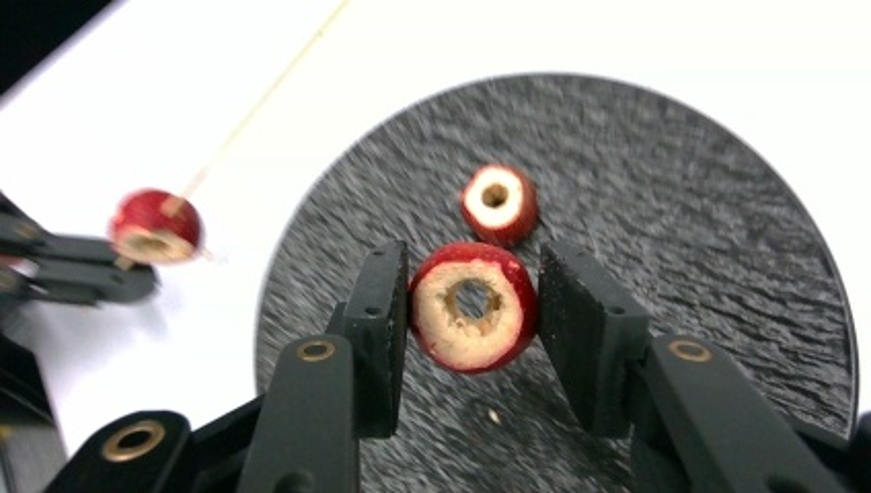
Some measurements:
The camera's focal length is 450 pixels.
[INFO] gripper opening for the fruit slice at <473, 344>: 1 inch.
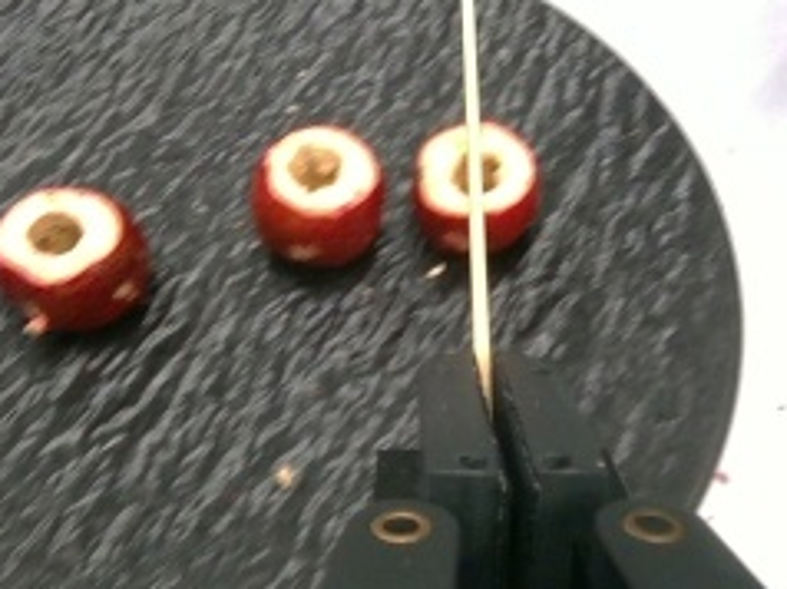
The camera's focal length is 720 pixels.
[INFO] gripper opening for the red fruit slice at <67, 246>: 1 inch.
